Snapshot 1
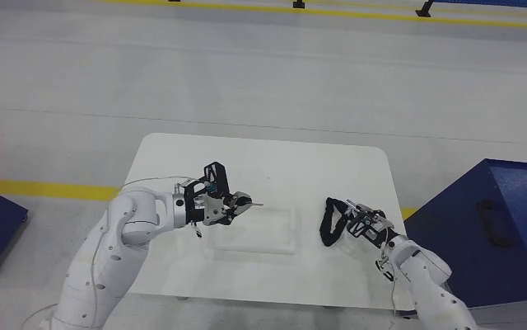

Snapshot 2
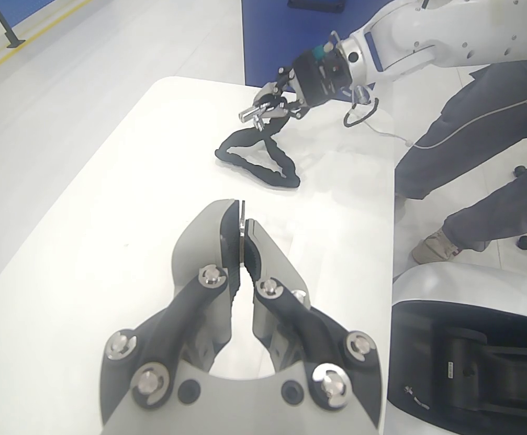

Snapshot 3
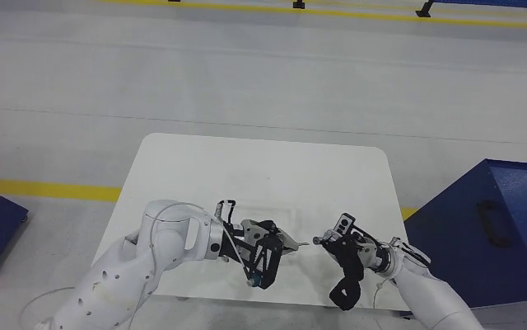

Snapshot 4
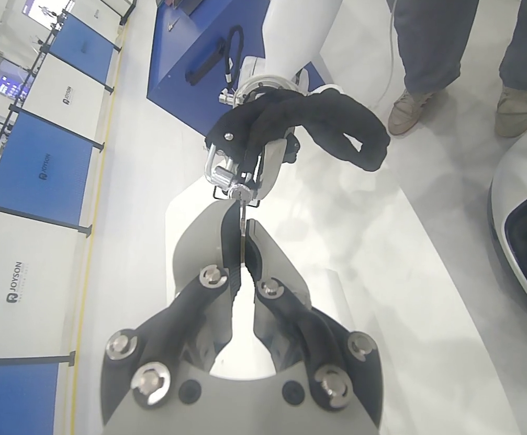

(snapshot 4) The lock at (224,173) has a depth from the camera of 0.20 m.
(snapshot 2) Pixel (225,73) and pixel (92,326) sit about 1.89 m from each other.
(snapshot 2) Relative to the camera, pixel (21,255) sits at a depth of 0.37 m.
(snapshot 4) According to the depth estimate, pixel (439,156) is 0.95 m from the camera.
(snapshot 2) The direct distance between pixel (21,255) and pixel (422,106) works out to 2.07 m.
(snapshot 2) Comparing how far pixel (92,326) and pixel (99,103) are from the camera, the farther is pixel (99,103).
